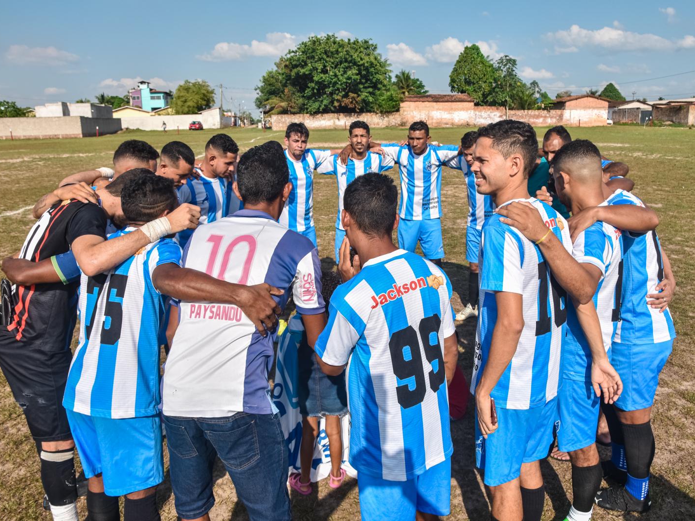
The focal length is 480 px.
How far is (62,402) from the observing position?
2928mm

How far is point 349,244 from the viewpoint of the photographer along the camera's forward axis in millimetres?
3167

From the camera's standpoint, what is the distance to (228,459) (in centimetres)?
246

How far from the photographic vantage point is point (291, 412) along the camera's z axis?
3.74 meters

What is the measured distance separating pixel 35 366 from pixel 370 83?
215ft

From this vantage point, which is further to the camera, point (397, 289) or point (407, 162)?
point (407, 162)

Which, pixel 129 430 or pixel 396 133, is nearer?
pixel 129 430

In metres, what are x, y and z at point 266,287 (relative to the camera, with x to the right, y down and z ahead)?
(-0.40, 0.13, 2.40)

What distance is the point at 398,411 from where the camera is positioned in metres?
2.52

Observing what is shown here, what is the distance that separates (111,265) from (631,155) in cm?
2930

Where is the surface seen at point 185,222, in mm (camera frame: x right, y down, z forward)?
(-912, -216, 2746)

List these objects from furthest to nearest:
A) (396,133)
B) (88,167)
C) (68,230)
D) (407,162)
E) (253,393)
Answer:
(396,133)
(88,167)
(407,162)
(68,230)
(253,393)

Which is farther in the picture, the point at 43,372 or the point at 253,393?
the point at 43,372

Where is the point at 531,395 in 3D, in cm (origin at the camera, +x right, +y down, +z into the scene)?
(106, 78, 276)

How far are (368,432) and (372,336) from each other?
0.55 metres

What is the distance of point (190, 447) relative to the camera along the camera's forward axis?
2.51m

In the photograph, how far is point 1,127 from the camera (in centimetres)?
5572

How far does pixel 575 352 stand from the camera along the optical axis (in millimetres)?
3209

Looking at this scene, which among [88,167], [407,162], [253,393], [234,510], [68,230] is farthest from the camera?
[88,167]

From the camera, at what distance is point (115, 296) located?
2740 mm

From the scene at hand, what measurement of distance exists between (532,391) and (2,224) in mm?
14195

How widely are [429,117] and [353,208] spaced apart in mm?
68237

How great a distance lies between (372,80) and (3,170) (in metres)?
49.2
